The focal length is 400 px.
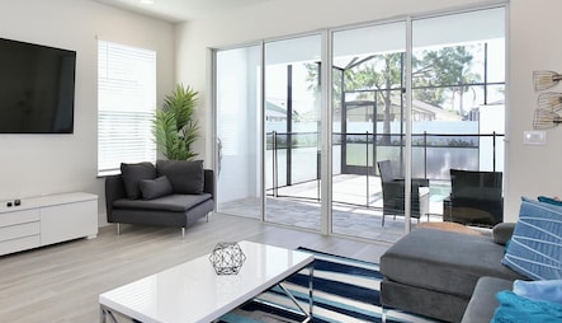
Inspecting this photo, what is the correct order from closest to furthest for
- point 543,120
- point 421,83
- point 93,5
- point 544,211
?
1. point 544,211
2. point 543,120
3. point 421,83
4. point 93,5

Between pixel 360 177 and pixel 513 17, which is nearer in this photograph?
pixel 513 17

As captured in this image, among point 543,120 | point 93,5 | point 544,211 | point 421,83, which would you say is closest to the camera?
point 544,211

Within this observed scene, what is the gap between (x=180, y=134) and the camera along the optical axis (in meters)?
6.21

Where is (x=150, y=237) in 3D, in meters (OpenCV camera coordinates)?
(-1.57, 0.91, 4.78)

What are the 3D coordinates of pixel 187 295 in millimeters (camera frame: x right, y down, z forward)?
(-483, 690, 2040)

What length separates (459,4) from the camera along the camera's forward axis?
401cm

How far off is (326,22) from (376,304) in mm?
3340

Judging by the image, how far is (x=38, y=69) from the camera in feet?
15.0

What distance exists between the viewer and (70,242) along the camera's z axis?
179 inches

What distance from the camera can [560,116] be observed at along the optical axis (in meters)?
3.55

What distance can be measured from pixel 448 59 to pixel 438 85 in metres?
0.28

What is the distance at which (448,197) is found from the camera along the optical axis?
421cm

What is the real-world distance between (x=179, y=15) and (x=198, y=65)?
742 mm

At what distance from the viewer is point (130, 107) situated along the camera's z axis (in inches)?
226

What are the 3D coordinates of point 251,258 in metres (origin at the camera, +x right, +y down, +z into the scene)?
(-0.20, 0.65, 2.66)

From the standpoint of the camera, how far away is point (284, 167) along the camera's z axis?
546cm

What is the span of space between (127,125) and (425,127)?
3995 millimetres

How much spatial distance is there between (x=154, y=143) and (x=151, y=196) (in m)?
1.33

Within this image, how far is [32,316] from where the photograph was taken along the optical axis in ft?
8.79

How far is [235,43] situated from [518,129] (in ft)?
12.2

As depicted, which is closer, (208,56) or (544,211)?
(544,211)

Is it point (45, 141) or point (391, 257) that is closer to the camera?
point (391, 257)
